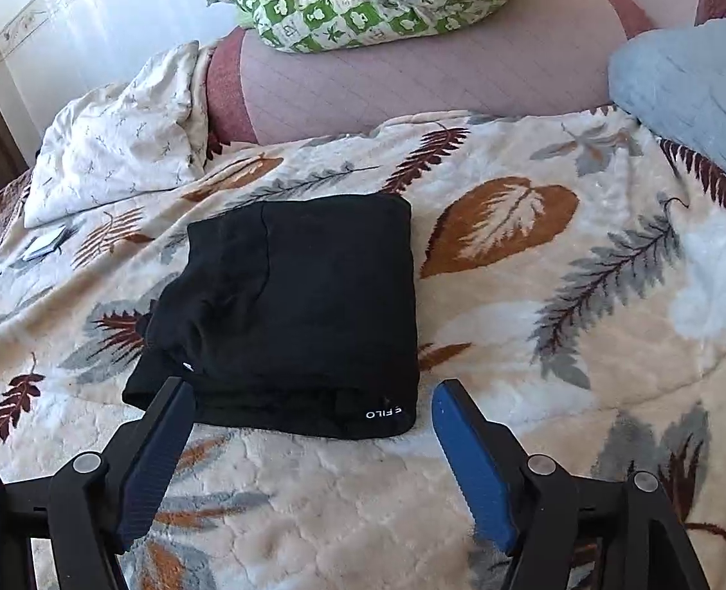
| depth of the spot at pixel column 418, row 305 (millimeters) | 267 |
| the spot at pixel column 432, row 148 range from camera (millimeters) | 443 |
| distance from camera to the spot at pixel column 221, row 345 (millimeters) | 200 |
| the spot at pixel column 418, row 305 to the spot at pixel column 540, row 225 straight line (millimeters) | 135 |
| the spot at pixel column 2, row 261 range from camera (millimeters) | 496 |
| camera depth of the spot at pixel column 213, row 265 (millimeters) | 264 |
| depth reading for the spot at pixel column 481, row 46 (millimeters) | 458 |
